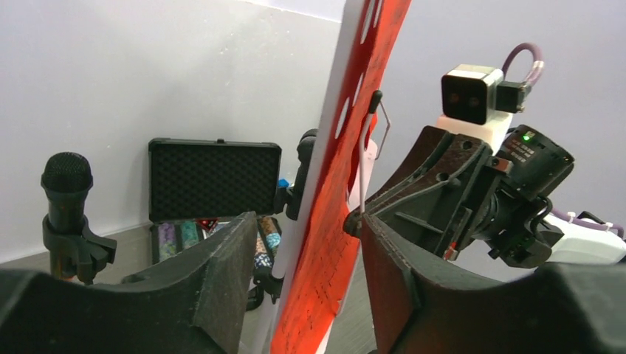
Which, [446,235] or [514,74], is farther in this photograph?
[514,74]

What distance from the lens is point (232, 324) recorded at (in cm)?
9.6

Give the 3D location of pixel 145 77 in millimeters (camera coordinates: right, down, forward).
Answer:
(-360, -217, 681)

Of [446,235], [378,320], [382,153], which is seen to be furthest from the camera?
[382,153]

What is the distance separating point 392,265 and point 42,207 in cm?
84.2

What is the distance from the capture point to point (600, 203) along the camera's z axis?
2.272ft

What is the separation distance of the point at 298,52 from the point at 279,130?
24.6 cm

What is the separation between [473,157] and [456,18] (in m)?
0.765

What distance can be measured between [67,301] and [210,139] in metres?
0.878

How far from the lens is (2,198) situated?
62.1cm

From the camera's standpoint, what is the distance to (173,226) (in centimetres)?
79.3

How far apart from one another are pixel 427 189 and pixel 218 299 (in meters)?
0.190

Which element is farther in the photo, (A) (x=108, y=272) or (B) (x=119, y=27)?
(A) (x=108, y=272)

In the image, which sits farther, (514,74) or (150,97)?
(514,74)

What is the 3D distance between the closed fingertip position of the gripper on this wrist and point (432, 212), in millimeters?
140

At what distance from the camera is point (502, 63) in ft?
2.555

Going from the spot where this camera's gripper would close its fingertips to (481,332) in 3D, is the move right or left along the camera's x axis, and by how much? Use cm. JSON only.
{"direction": "right", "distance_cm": 2.8}

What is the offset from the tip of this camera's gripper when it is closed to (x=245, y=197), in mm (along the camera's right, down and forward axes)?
(-187, 37, 752)

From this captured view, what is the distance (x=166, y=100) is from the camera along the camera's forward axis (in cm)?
73.7

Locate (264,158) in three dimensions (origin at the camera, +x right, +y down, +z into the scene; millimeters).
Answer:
(-134, -52, 886)

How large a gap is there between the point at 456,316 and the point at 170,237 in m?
0.808

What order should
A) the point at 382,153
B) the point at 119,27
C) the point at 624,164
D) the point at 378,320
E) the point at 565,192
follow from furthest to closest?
the point at 382,153
the point at 565,192
the point at 624,164
the point at 119,27
the point at 378,320

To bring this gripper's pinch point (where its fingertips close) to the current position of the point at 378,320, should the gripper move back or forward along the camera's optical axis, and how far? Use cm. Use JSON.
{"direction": "back", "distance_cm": 5.1}

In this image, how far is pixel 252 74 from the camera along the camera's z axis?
33.49 inches

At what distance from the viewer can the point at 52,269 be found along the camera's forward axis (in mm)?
449

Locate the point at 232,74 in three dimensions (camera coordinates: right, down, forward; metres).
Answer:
(-0.207, -0.264, 0.815)

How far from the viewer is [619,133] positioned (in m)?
0.654
